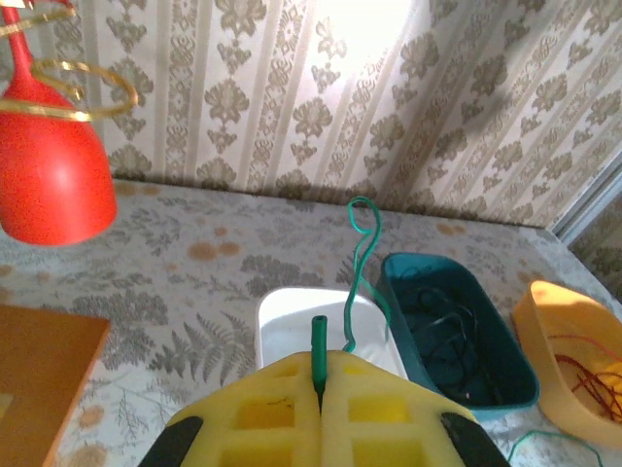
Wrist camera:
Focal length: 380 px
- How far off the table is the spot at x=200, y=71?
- It's 19.4cm up.
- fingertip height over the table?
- The tips are 32.4cm up.
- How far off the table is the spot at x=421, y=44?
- It's 30.7cm up.
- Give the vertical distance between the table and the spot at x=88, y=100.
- Its height is 12.0cm.
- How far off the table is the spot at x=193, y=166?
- Its height is 3.3cm.
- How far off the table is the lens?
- The camera is at 40.6cm.
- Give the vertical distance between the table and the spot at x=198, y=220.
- Its height is 0.0cm.
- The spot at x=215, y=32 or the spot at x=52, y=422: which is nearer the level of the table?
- It's the spot at x=52, y=422.
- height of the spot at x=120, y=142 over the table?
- Its height is 5.9cm.
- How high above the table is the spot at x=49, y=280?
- It's 0.0cm up.
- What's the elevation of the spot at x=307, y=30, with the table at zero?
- Its height is 28.4cm.
